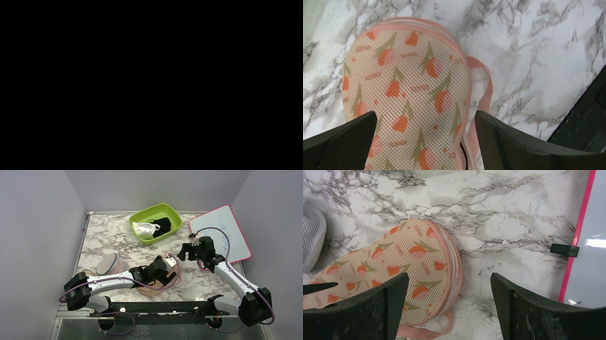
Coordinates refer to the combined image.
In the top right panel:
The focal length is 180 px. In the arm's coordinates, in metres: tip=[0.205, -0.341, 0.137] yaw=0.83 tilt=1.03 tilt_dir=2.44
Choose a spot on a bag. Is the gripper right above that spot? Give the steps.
Bag: pixel (406, 94)
Going straight down, the gripper lands at: (430, 116)
Gap right in the image ≈ -0.030 m
Gap up in the image ≈ 0.027 m
Image right, in the arm's axes = (cos(yaw), sin(yaw)) = (cos(0.83), sin(0.83)) = (0.675, 0.738)
Image up, in the arm's axes = (-sin(yaw), cos(yaw)) = (-0.738, 0.675)
Move = gap right × image right + gap up × image up = -0.030 × (0.675, 0.738) + 0.027 × (-0.738, 0.675) = (-0.040, -0.004) m
Goal = tip + move = (0.205, -0.341) + (-0.040, -0.004) = (0.165, -0.345) m
Distance to move = √((-0.040)² + (-0.004)²) = 0.040 m
Lined up (within 0.02 m)? 0.040 ≥ 0.02, so no
